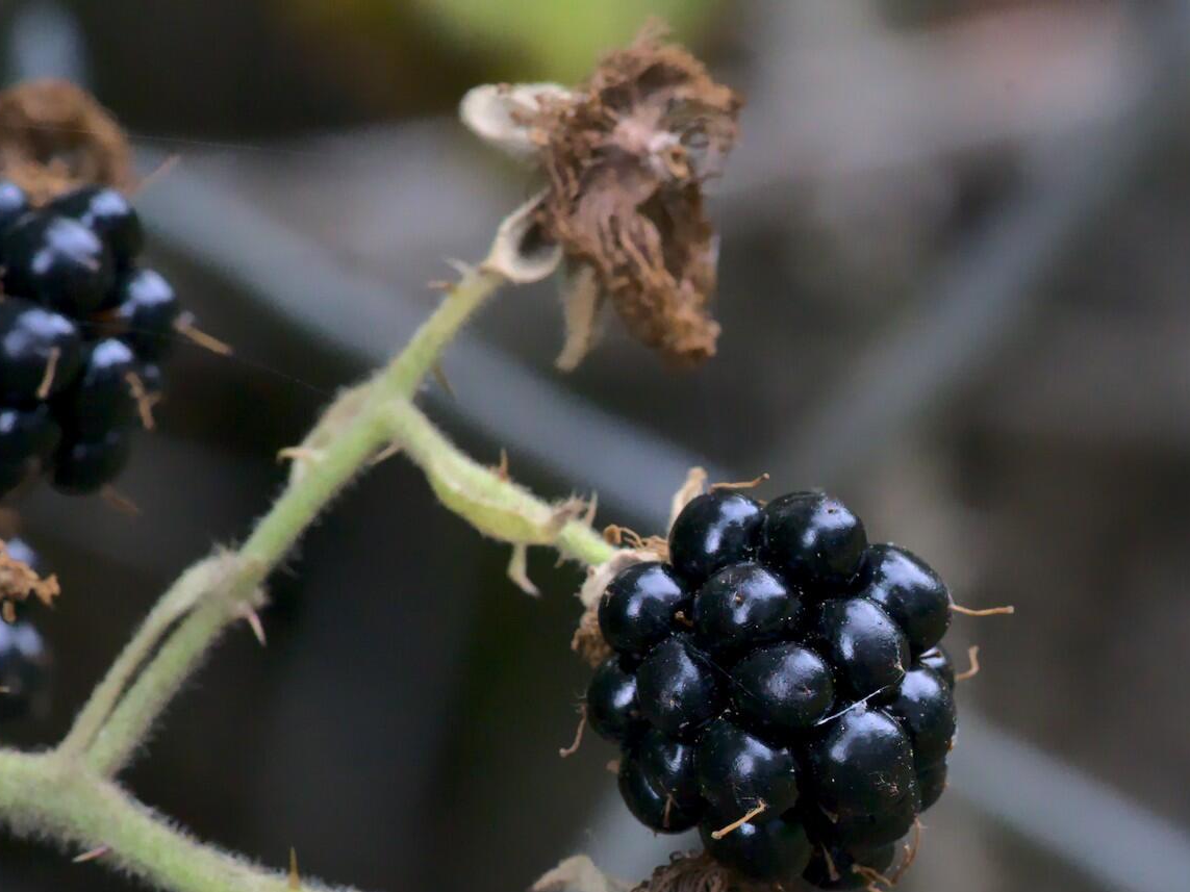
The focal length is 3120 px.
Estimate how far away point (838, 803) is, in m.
0.108
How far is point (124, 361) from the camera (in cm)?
12.7
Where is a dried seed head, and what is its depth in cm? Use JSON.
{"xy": [635, 193], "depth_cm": 12.5}
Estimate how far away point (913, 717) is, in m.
0.111
